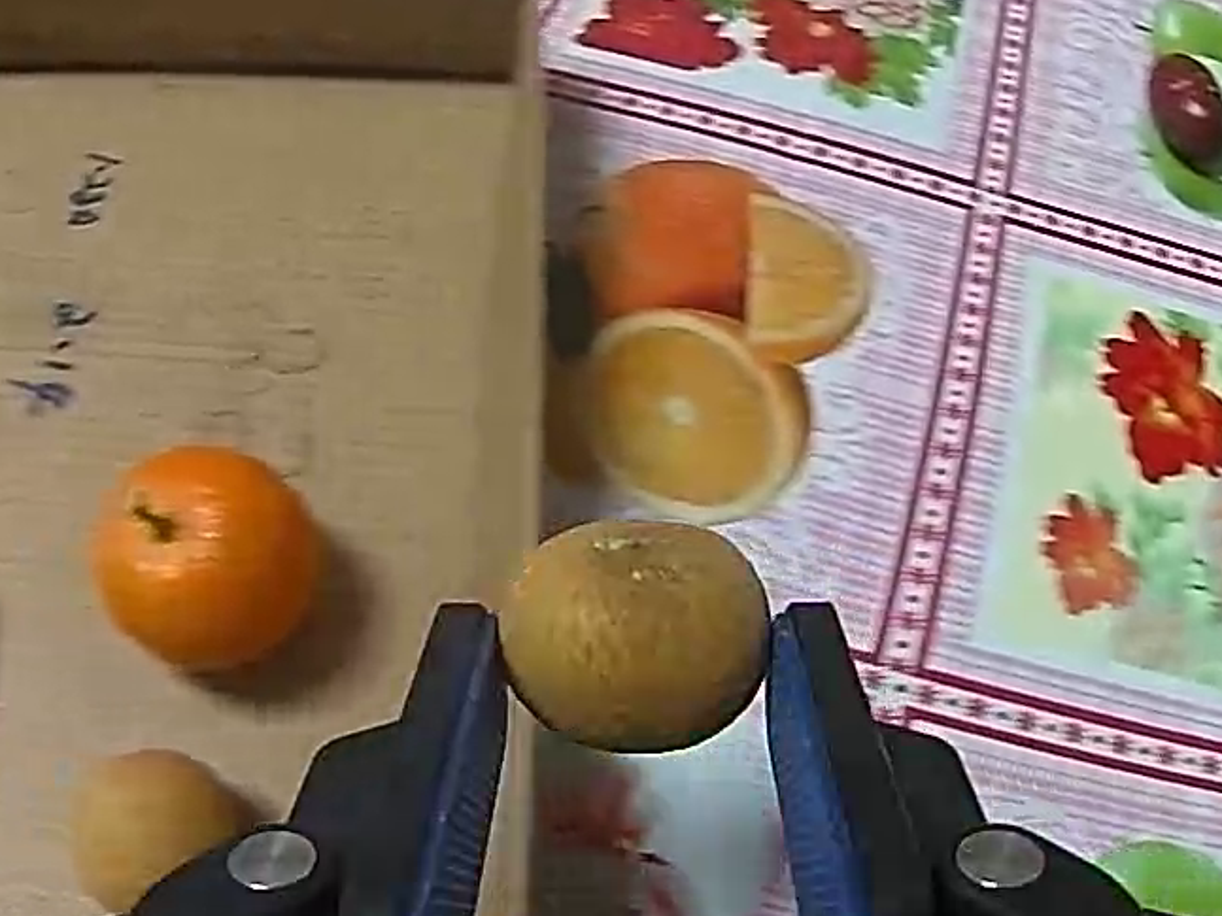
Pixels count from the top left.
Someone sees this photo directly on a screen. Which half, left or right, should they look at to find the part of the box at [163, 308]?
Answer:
Left.
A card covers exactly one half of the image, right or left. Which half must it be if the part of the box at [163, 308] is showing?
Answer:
Right.
